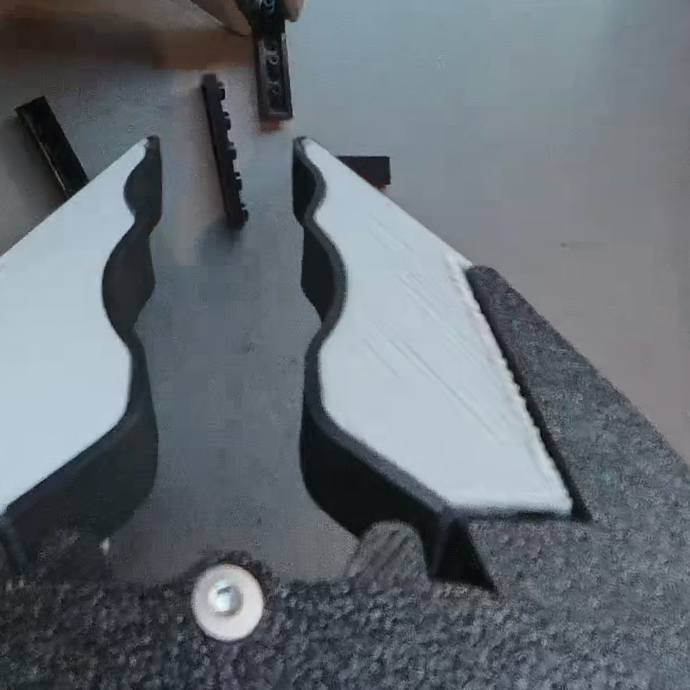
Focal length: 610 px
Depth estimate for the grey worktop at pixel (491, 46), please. I'd estimate 6.9 in.
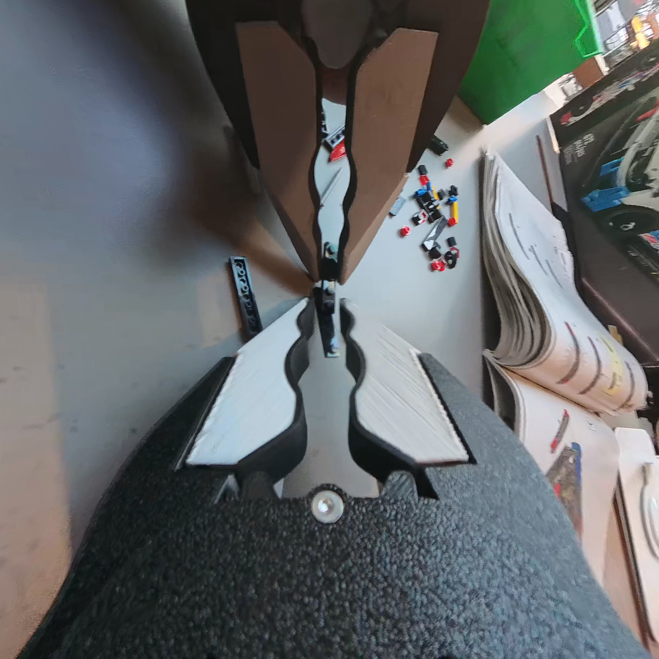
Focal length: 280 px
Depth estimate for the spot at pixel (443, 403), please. I'd estimate 3.1 in.
